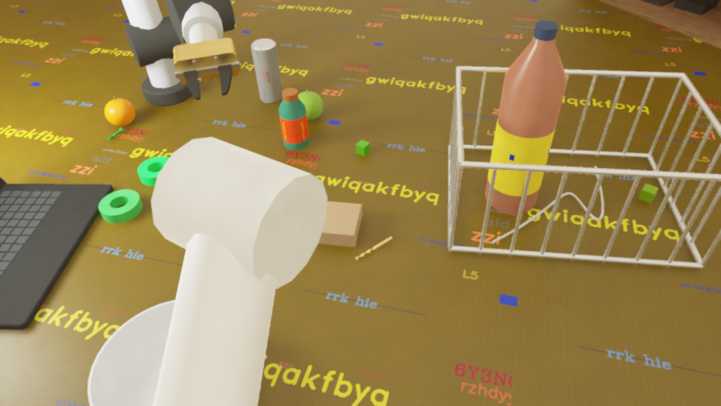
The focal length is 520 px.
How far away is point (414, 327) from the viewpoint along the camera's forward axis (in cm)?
72.0

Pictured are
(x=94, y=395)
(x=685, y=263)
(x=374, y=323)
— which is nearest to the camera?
(x=94, y=395)

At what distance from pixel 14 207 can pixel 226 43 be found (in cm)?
48.2

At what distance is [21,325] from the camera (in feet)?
2.398

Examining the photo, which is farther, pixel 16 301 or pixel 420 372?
pixel 16 301

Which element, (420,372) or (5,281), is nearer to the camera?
(420,372)

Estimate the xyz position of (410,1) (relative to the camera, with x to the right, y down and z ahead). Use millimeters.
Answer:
(156, -623, 1605)

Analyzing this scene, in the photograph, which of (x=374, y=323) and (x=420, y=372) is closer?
(x=420, y=372)

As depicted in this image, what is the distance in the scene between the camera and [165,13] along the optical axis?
1.596 m

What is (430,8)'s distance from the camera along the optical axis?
1.558 m

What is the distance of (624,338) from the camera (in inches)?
27.40

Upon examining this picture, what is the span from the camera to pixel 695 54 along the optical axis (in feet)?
4.224

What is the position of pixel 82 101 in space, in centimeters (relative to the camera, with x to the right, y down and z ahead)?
(-64.9, -23.6, 121.1)

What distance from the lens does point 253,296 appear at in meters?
0.358

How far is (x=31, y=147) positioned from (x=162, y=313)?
0.613 m

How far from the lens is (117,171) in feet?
3.307

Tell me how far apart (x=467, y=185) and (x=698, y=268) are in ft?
1.235

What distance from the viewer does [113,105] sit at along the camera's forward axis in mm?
1091

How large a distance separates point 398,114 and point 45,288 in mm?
729

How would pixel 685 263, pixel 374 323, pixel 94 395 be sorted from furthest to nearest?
pixel 685 263 → pixel 374 323 → pixel 94 395

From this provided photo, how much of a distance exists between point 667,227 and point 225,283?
773 millimetres

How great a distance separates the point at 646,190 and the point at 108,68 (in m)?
1.265

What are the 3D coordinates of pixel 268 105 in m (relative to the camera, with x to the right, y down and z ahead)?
(-0.208, -0.221, 1.173)
